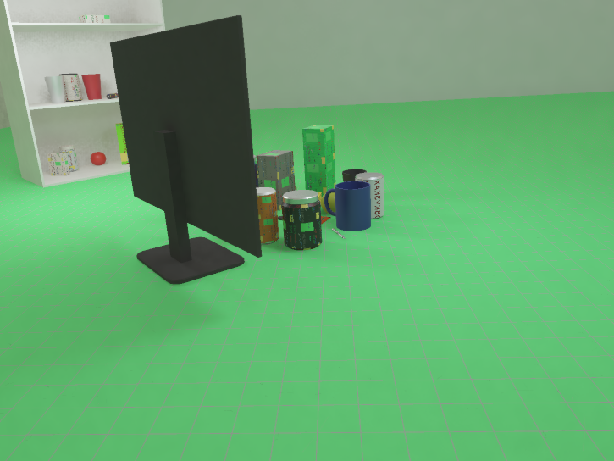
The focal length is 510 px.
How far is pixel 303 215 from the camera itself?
1102mm

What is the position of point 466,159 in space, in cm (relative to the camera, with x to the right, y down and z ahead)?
(61.9, -27.6, 199.6)

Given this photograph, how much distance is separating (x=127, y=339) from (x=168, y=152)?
14.94 inches

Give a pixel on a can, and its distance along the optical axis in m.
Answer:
(268,215), 1.159 m

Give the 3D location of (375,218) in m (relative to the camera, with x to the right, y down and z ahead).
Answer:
(0.176, -0.032, 1.319)

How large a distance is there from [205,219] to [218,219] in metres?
0.060

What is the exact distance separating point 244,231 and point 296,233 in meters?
0.263

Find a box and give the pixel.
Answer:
[276,172]

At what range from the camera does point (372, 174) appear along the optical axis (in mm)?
1317

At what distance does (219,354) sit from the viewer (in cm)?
74.2

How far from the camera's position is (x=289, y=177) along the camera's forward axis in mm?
1470

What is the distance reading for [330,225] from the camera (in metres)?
1.290

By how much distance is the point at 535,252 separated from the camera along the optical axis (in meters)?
1.049

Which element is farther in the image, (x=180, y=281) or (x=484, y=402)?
(x=180, y=281)

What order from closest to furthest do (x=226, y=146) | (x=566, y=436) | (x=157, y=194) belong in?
(x=566, y=436) → (x=226, y=146) → (x=157, y=194)

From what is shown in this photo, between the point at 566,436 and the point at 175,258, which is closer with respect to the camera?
the point at 566,436

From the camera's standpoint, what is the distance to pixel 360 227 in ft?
4.067

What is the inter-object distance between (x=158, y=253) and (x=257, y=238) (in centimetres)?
38.4

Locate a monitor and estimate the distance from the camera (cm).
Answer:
(191,143), 95.5 cm

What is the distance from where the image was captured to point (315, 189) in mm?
1525
